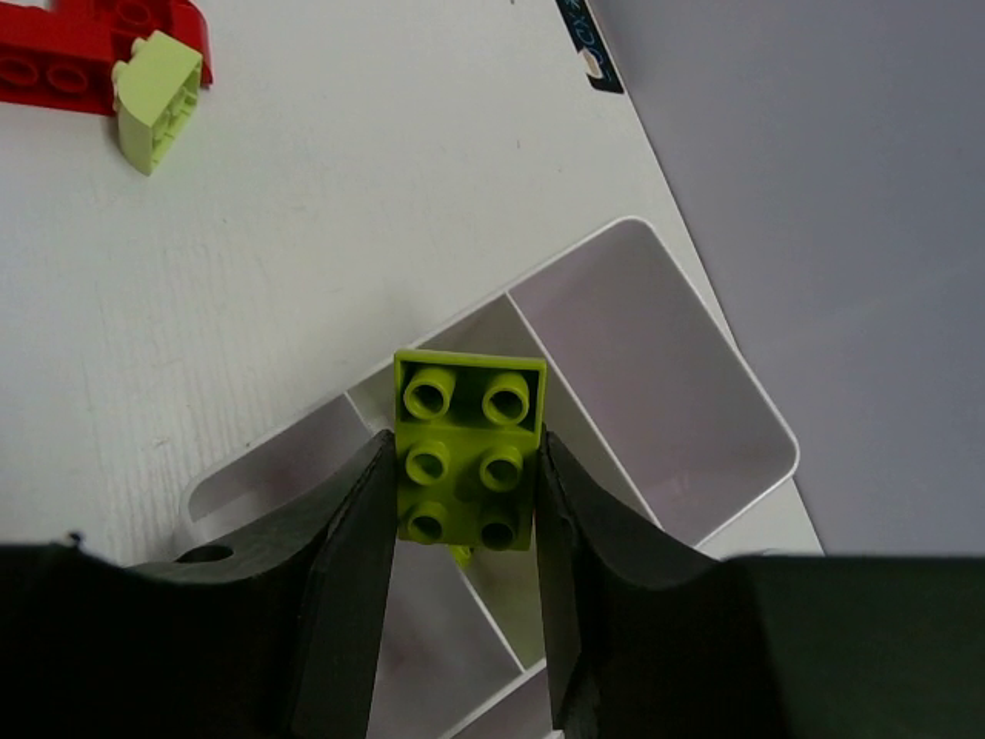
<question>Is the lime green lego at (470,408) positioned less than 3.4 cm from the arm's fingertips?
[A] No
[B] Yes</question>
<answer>[B] Yes</answer>
